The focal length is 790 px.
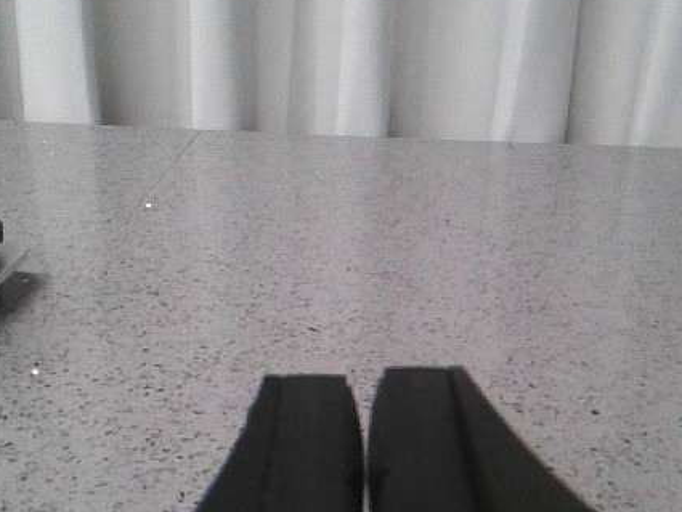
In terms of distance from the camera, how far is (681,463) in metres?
0.287

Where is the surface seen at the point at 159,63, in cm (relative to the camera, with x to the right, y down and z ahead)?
(-16.2, -17.2, 70.2)

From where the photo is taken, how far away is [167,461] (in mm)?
278

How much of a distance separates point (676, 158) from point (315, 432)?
655 mm

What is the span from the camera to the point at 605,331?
1.235 feet

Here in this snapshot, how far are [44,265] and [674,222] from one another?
1.278ft

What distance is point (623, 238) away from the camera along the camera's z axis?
48.8 cm

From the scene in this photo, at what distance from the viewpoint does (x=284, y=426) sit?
0.301 ft

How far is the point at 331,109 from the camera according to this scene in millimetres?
705

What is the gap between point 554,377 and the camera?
1.101 ft

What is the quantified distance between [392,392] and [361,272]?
0.328m

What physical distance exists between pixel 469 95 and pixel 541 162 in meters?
0.103

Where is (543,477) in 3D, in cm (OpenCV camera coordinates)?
(2.0, 2.2, 7.9)

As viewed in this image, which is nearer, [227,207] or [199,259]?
[199,259]

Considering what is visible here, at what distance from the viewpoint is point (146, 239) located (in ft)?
1.510

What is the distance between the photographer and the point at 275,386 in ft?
0.332

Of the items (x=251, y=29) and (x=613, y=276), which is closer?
(x=613, y=276)

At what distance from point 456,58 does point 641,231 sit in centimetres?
26.1

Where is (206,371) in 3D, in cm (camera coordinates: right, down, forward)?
(-5.6, 4.8, 33.2)

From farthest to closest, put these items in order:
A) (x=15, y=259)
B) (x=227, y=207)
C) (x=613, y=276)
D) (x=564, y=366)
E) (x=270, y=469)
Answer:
(x=227, y=207)
(x=613, y=276)
(x=15, y=259)
(x=564, y=366)
(x=270, y=469)

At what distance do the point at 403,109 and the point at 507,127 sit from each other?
0.095 meters

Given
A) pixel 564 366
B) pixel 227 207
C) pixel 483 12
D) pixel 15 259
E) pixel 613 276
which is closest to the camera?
pixel 564 366

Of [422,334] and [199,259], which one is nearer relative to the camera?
[422,334]
